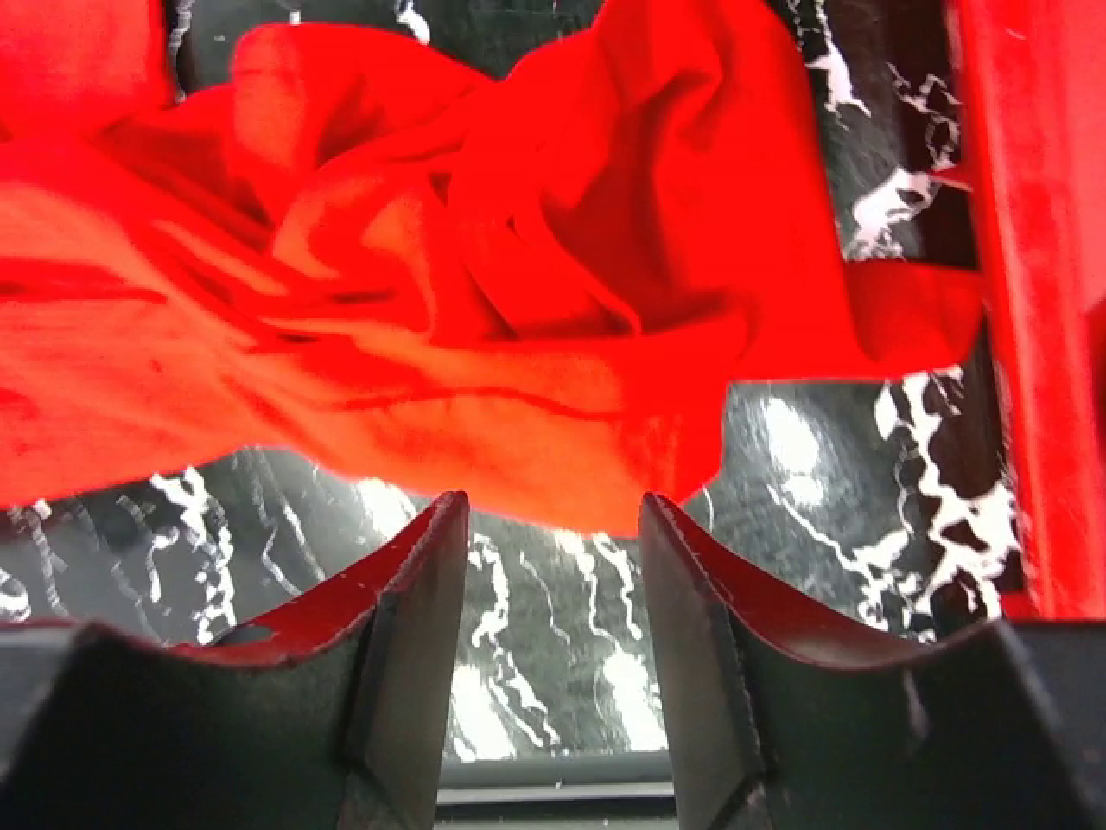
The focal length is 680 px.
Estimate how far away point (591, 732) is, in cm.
31.2
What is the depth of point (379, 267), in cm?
20.0
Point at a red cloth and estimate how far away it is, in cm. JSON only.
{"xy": [374, 258], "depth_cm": 19.9}
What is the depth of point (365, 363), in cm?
21.1
